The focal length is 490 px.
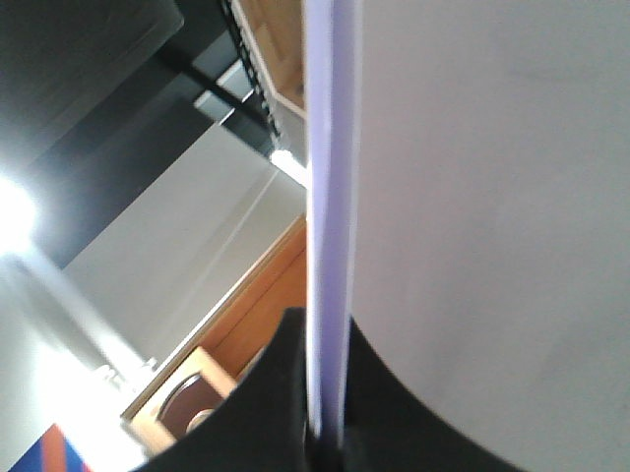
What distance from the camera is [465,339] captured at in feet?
0.786

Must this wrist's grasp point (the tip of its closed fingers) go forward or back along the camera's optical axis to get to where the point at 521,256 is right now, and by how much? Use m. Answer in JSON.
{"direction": "forward", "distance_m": 0.071}

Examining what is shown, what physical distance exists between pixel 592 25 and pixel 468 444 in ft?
0.974

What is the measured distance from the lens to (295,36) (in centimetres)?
100.1

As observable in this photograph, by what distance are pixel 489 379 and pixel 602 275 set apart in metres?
0.070

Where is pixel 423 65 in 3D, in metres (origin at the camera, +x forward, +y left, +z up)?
(0.365, -0.081, 0.115)

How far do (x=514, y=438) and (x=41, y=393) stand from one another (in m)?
2.354

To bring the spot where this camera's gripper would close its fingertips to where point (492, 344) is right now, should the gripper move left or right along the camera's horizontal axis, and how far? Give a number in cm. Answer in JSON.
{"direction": "right", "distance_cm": 7.6}

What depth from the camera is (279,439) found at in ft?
0.215

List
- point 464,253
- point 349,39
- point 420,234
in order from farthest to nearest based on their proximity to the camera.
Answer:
point 420,234 → point 464,253 → point 349,39

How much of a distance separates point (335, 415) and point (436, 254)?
0.606ft

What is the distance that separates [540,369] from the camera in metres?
0.212

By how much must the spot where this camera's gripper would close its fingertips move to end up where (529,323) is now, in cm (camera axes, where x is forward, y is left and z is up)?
(6.6, -8.1, -0.9)

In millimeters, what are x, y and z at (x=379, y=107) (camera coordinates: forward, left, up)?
(388, -52, 89)

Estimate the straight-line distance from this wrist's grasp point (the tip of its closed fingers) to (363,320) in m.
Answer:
0.216

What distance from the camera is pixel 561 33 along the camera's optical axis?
29.4cm

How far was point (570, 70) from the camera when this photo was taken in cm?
25.7

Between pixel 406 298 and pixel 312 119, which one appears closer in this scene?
pixel 312 119

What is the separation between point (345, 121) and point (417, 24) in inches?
13.41

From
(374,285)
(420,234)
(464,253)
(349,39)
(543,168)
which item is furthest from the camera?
(374,285)

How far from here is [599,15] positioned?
11.13 inches

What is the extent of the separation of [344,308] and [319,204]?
20mm

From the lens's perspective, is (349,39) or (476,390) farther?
(476,390)

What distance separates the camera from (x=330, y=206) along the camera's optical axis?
75mm

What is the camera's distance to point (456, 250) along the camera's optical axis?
24.0 centimetres

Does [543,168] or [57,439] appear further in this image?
[57,439]

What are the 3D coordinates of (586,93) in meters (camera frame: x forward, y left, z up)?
(0.237, -0.131, 0.061)
